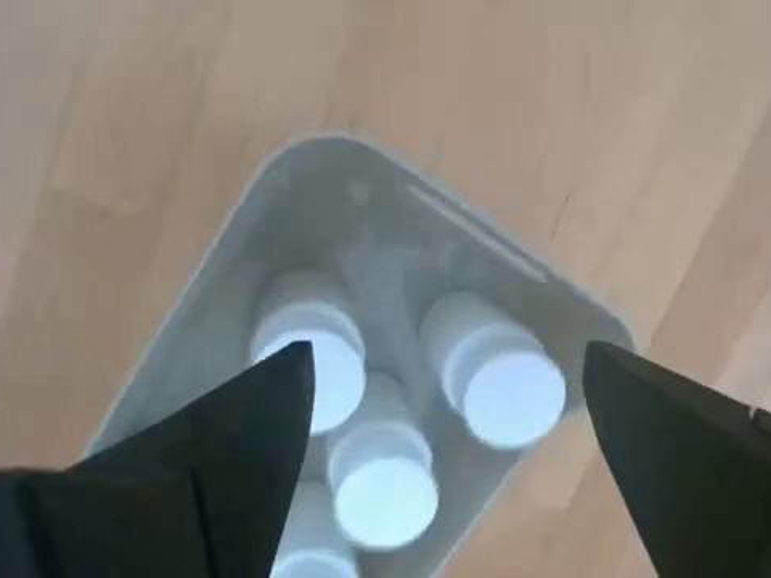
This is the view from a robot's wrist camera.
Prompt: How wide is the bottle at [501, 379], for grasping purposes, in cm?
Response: 3.7 centimeters or so.

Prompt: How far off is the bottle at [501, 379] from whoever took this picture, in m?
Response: About 0.169 meters.

